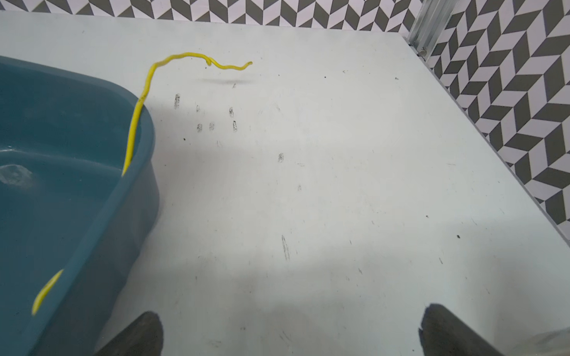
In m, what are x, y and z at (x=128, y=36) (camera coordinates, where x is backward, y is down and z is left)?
(-0.363, -0.191, 0.226)

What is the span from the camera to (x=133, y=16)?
39.6 centimetres

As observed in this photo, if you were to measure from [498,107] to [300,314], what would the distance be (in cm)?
38.1

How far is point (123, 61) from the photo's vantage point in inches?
12.70

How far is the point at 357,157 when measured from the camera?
10.35 inches

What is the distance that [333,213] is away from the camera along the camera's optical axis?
0.218 meters

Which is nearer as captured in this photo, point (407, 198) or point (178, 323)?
point (178, 323)

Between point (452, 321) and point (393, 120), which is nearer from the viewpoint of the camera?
point (452, 321)

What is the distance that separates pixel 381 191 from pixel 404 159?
55 mm

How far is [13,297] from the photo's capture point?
147mm

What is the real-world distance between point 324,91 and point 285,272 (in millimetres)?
232

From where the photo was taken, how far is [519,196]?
256mm

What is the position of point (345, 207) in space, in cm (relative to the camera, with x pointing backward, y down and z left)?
(-22.2, 2.4, -5.2)

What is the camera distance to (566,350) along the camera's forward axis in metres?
0.131

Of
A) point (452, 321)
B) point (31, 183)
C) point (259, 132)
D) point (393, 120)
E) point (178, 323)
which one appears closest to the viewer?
point (452, 321)

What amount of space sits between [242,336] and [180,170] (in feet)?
0.446

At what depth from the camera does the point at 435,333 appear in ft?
0.284

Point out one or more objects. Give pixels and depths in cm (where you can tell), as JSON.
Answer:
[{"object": "yellow cable", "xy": [134, 129]}, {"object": "table", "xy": [327, 197], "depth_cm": 22.7}]
